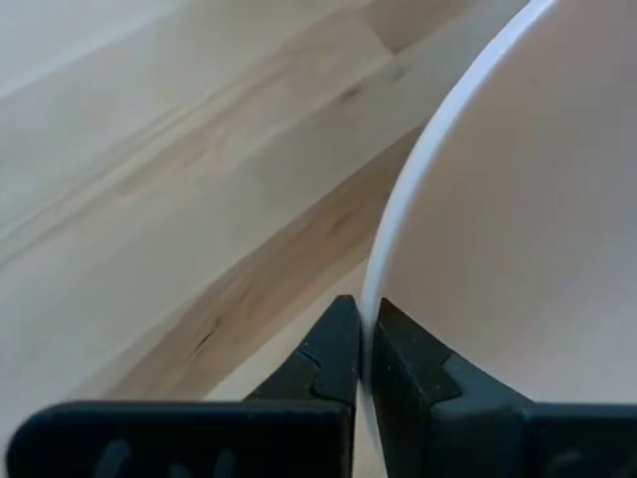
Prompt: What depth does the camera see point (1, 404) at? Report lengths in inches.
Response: 7.7 in

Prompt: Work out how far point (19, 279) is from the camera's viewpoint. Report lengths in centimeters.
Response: 20.4 cm

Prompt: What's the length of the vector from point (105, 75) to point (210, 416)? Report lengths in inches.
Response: 9.4 in

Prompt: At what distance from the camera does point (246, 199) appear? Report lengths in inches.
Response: 9.5 in

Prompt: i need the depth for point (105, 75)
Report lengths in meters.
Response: 0.227 m

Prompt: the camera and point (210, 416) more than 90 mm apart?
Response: No

